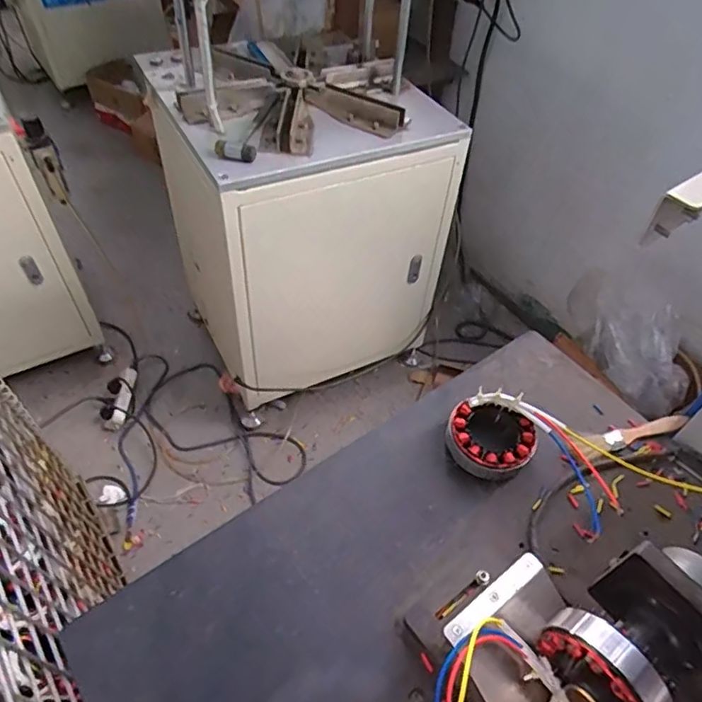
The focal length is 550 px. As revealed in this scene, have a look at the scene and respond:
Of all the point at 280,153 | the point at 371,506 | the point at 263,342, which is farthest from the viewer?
the point at 263,342

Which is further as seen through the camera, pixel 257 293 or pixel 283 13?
pixel 283 13

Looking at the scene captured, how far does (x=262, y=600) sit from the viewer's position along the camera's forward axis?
474 millimetres

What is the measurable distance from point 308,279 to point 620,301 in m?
0.703

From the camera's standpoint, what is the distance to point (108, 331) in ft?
5.560

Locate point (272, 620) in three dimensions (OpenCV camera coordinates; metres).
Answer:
(-0.066, 0.227, 0.464)

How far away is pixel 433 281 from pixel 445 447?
0.881m

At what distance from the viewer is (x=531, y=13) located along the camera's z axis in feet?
4.583

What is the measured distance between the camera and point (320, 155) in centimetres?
103.7

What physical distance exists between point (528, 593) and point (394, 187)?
884 mm

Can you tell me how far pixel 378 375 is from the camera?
5.273ft

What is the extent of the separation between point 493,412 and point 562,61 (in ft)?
4.089

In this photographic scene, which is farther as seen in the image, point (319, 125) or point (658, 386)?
point (658, 386)

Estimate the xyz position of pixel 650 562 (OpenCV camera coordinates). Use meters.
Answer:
(0.213, 0.150, 0.393)

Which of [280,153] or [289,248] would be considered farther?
[289,248]

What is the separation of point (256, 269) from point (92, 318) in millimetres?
658

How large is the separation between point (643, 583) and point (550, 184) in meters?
1.445

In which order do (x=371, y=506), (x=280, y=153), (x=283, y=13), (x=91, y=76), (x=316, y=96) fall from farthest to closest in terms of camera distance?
(x=91, y=76) → (x=283, y=13) → (x=316, y=96) → (x=280, y=153) → (x=371, y=506)

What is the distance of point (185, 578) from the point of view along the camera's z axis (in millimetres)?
480

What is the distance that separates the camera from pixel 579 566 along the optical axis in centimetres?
50.9

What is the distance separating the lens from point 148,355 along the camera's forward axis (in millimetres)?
1641

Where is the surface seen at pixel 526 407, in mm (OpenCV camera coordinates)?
(179, 58, 566)

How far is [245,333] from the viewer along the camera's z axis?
124.3cm
